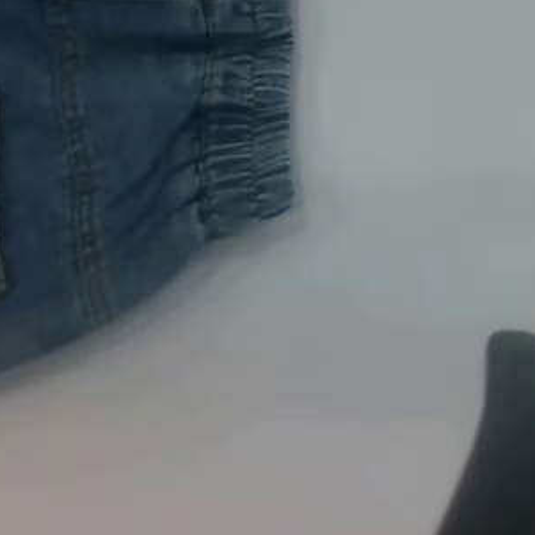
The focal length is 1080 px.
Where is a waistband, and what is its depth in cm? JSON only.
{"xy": [251, 47], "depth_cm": 53.0}
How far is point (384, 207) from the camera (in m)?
0.483
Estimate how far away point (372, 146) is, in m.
0.501
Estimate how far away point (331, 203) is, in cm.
48.4
